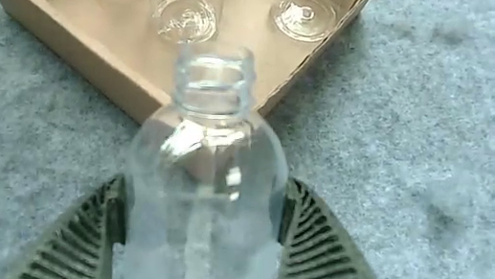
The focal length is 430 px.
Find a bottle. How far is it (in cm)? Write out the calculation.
Location: (195, 277)
Edge pixels: (128, 186), (282, 193)
Apparent size = √((282 − 128)² + (193 − 186)²) = 154 px
True size ≈ 4.2 cm
Distance from the camera = focal length × true size / apparent size = 430 × 4.2 / 154 = 11.7 cm
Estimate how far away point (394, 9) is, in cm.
27.4
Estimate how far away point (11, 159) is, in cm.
20.3
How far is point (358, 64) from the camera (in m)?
0.250
